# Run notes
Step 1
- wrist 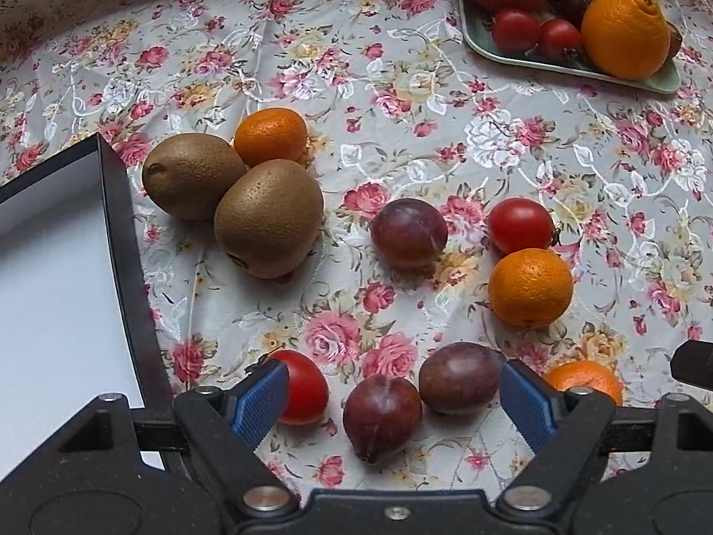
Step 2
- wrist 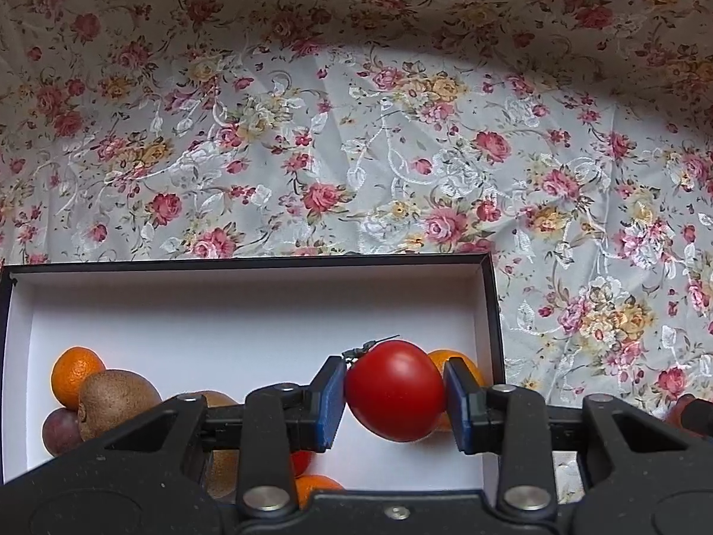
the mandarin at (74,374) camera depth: 198 mm
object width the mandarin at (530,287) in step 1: 41 mm
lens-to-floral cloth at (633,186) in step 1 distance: 254 mm
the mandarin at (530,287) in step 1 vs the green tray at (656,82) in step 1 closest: the mandarin
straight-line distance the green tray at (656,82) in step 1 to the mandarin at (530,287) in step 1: 222 mm
